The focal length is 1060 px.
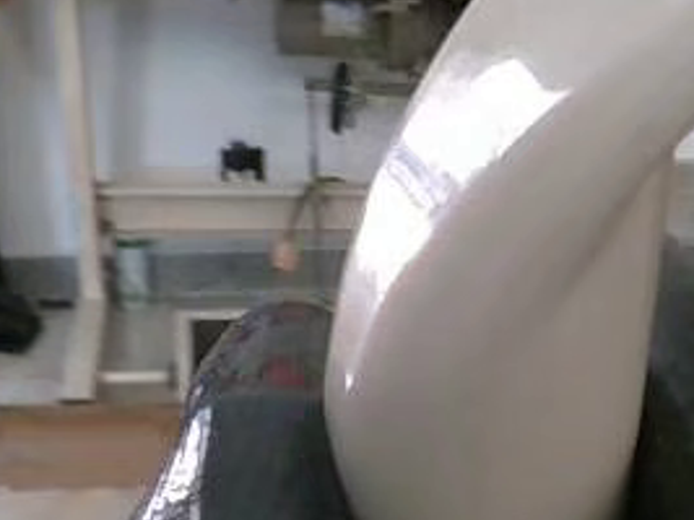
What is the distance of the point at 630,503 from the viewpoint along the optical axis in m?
0.069

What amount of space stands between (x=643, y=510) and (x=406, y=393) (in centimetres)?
2.0

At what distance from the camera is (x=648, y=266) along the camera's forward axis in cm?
6.1

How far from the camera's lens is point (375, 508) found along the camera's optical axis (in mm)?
67

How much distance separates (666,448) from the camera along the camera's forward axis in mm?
67

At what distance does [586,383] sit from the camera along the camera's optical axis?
0.197 ft

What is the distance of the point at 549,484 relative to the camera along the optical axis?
0.208 ft

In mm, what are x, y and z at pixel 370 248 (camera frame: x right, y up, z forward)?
(2, 1, 64)

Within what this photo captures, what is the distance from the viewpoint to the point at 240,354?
0.084 meters

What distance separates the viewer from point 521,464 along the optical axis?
0.062m

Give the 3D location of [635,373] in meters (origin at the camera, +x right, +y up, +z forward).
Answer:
(0.017, -0.007, 0.063)

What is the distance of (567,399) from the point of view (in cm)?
6.0

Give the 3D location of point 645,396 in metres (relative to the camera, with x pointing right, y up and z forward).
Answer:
(0.020, -0.009, 0.068)
